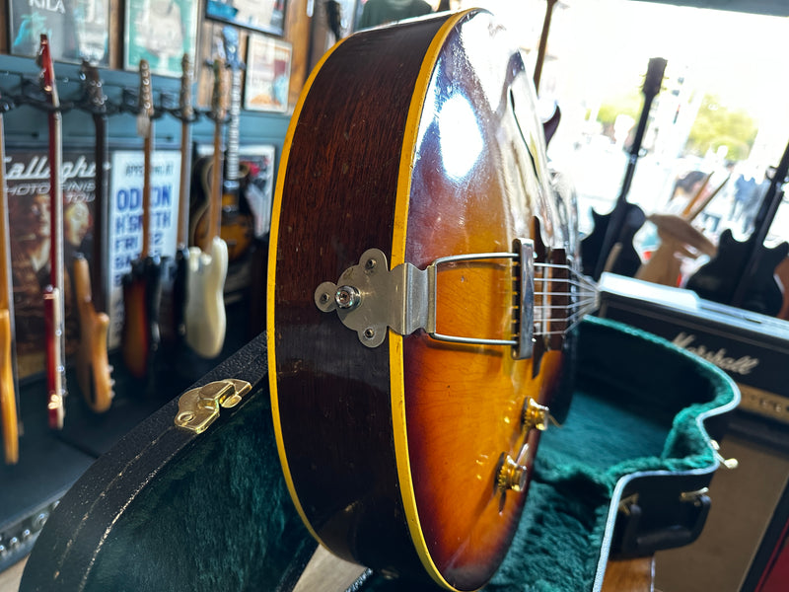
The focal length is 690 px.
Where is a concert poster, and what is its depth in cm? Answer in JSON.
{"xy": [38, 244], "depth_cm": 191.9}
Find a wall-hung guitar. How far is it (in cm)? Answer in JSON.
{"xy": [55, 251], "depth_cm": 174.3}
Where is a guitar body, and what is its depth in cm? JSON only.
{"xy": [92, 343], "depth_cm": 195.9}
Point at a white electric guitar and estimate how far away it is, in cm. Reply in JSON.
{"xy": [208, 251], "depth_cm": 226.5}
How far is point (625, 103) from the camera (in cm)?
272.4
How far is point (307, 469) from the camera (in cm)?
96.9
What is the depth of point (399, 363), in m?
0.882
